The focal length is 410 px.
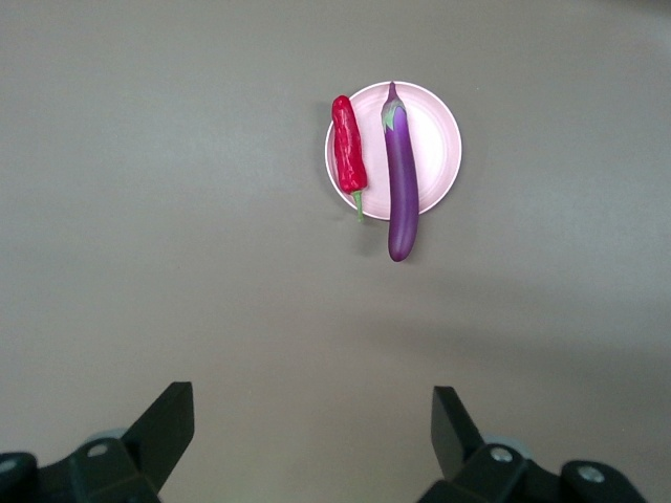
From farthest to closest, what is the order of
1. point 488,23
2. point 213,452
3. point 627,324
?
1. point 213,452
2. point 627,324
3. point 488,23

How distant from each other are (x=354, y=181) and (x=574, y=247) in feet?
1.163

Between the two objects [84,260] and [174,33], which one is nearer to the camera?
[174,33]

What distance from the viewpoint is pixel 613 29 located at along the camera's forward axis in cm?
58.8

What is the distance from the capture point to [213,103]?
24.38 inches

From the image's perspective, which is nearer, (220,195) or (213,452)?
(220,195)

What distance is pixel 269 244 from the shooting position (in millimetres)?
640

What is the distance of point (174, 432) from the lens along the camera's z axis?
0.441 feet

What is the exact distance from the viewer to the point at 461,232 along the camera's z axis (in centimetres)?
62.6

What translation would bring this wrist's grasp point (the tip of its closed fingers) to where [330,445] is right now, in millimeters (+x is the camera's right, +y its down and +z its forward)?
(-3, 253, 508)

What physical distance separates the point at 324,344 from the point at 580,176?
0.471m

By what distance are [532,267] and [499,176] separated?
0.493 feet

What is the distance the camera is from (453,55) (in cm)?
59.9

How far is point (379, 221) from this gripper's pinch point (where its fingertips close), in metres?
0.485

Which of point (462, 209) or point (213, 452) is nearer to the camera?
point (462, 209)

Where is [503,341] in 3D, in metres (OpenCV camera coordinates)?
(0.262, 0.135, 0.642)

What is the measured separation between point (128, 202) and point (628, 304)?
2.630 feet

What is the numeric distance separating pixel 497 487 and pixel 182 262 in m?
0.628

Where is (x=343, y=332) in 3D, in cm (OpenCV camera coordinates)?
(0.7, 12.3, 65.1)

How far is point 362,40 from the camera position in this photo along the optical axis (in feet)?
1.975

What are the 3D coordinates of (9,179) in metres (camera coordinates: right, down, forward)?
(-0.525, -0.122, 0.643)

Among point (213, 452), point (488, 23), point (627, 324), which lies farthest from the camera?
point (213, 452)

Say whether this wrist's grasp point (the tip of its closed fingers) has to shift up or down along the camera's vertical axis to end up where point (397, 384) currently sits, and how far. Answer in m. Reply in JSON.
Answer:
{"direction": "down", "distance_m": 0.145}

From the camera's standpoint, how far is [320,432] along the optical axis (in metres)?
0.670

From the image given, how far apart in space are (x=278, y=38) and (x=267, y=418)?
1.972ft

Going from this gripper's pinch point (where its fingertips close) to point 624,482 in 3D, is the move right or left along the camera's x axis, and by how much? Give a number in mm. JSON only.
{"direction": "right", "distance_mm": 77}

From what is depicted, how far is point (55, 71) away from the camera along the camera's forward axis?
2.040 ft
